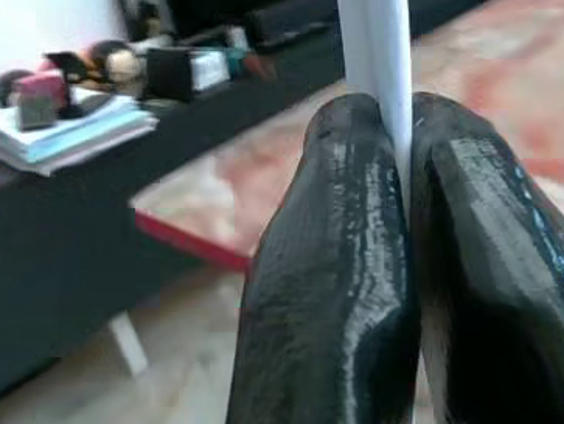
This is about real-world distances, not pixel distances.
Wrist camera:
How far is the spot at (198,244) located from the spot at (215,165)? About 0.115 m.
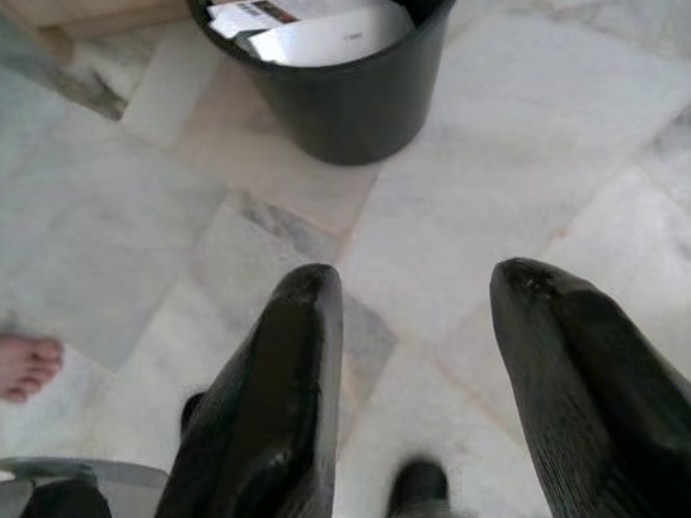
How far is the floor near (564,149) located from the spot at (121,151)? About 0.684 m.
